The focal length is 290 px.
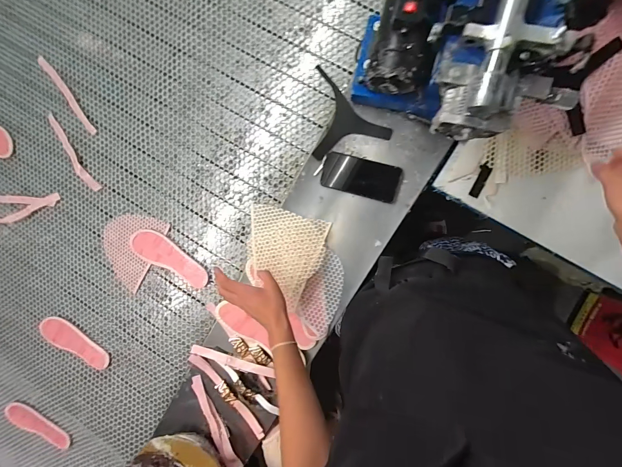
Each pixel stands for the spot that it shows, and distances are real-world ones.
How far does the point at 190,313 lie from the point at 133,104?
550mm

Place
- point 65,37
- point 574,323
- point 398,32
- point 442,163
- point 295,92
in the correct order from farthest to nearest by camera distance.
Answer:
1. point 574,323
2. point 65,37
3. point 295,92
4. point 442,163
5. point 398,32

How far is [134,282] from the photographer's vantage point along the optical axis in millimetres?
786

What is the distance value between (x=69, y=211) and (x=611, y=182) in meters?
1.135

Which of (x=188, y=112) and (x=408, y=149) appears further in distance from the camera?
(x=188, y=112)

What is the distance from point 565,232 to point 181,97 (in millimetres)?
902

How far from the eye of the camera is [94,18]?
2.391 feet

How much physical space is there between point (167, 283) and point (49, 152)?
0.478 m

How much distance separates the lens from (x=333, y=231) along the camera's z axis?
0.658 meters

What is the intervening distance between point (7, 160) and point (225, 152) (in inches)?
26.40

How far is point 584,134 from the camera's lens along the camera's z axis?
0.543 meters

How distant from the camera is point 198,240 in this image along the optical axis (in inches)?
29.27

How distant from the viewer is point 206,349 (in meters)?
0.733

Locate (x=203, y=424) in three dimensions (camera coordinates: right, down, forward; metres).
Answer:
(-0.281, 0.501, 0.766)

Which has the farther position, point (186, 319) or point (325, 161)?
point (186, 319)

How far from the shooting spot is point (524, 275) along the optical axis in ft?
3.996

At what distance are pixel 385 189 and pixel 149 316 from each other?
2.270 ft

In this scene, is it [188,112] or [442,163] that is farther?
[188,112]

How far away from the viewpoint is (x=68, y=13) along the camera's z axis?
739mm

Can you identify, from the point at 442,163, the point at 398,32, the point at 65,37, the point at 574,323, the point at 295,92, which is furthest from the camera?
the point at 574,323

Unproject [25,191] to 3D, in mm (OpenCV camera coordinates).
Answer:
(-815, -119, 835)

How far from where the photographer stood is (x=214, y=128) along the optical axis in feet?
2.336

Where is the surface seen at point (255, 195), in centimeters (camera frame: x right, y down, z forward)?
(-13.5, -9.2, 71.0)
